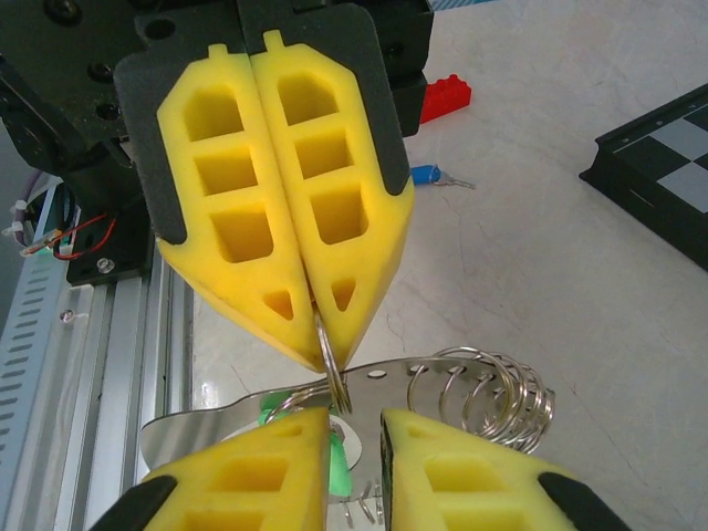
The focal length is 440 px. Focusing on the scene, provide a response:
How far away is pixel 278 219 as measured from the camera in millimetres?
83

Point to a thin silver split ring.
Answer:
(330, 356)

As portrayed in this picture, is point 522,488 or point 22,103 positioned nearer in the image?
point 522,488

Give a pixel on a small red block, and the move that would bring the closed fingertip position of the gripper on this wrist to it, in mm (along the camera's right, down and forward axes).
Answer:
(446, 97), offset (100, -212, 360)

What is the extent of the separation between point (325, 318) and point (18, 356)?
0.360 m

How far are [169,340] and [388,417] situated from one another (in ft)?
0.952

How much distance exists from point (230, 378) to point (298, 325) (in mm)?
248

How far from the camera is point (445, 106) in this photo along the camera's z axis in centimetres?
45.7

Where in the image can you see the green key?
(337, 470)

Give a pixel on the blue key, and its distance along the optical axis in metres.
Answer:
(426, 174), 0.403 metres

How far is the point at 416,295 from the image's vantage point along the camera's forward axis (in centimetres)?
33.7

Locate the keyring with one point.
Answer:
(487, 387)

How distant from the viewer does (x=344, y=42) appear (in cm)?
8.7

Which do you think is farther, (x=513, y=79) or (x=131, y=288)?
(x=513, y=79)

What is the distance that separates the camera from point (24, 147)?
32.4 centimetres

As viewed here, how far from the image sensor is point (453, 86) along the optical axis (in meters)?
0.456

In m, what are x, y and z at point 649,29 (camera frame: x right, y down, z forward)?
(0.368, -0.291, 0.527)

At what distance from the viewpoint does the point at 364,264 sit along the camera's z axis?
8.5 centimetres

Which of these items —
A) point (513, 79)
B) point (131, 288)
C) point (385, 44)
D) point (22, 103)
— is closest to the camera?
point (385, 44)

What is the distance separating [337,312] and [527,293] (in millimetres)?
282

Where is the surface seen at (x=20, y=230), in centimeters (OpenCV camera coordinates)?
(-31.4, -3.5, 41.1)

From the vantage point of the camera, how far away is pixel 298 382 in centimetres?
30.4
